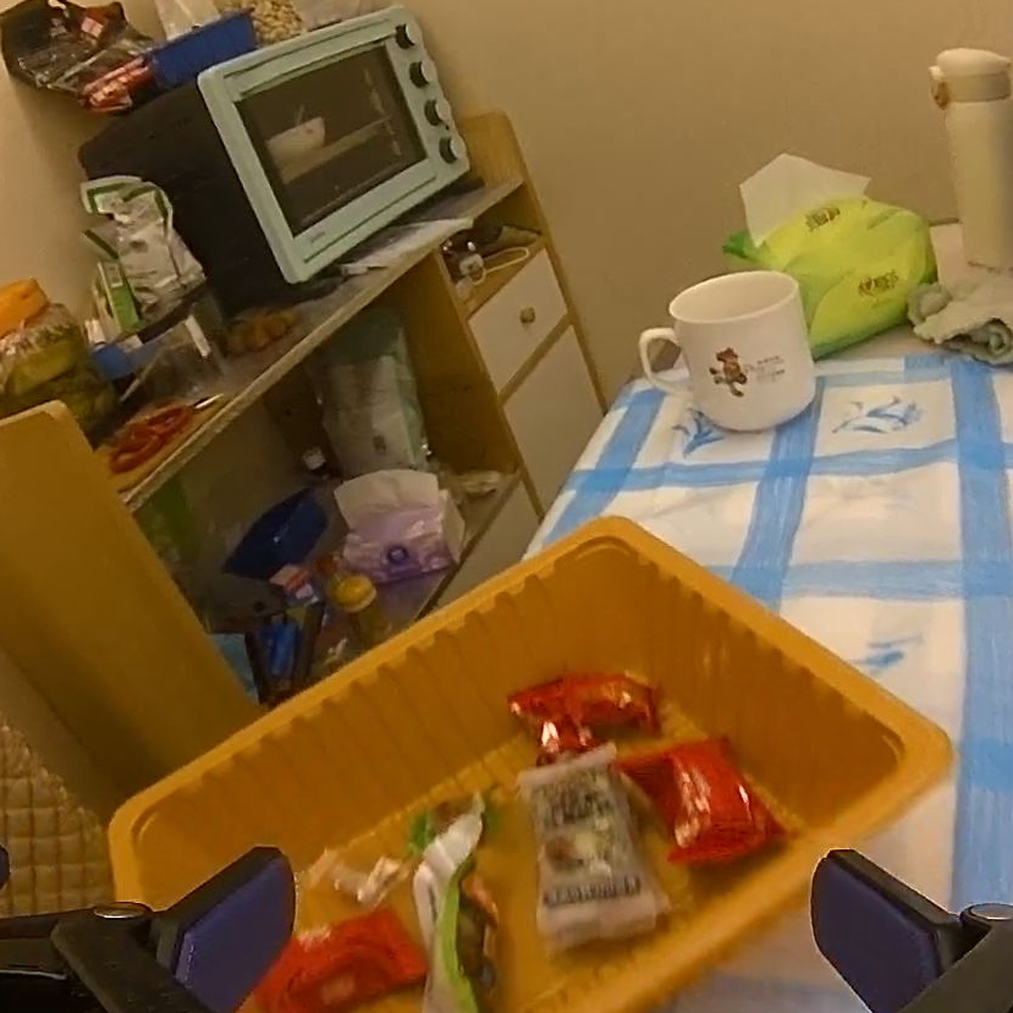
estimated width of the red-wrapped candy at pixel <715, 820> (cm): 3.3
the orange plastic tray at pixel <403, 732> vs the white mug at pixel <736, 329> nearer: orange plastic tray
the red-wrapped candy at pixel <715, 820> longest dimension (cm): 4.9
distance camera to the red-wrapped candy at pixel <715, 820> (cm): 31.9
